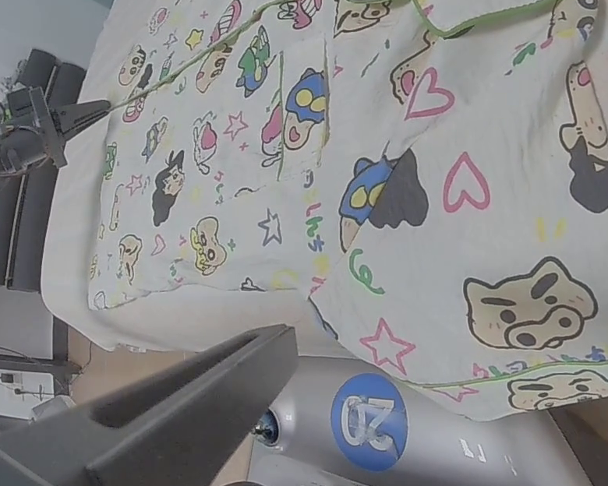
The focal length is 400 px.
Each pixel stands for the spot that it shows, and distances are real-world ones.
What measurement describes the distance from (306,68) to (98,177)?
45.4 cm

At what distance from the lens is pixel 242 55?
30.9cm

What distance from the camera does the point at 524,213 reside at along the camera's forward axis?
0.129 metres

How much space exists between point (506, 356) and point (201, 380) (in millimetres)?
121

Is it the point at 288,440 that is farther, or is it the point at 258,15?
the point at 288,440

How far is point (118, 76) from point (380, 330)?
627mm

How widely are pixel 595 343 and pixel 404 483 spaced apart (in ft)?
0.984

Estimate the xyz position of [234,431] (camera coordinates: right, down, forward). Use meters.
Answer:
(-0.016, 0.038, 0.086)

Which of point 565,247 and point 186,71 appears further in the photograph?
point 186,71

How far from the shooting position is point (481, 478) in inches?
12.56

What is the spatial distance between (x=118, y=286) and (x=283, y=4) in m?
0.318

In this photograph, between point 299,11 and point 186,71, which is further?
point 186,71

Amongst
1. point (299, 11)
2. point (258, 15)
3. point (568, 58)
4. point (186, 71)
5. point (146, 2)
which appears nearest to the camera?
point (568, 58)

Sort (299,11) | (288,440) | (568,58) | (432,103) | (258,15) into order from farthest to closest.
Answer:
(288,440)
(258,15)
(299,11)
(432,103)
(568,58)

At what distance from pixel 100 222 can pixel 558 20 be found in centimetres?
51.7

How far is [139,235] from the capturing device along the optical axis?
1.308ft

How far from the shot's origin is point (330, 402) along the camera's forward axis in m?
0.443

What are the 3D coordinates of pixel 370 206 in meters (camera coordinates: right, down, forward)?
(0.029, -0.015, 0.179)

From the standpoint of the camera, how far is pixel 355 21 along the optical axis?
0.675ft

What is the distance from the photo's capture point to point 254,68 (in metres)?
0.292

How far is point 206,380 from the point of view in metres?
0.081

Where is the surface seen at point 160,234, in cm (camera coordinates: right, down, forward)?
(-12.3, -0.3, 36.5)

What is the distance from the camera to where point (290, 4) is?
26.6 centimetres
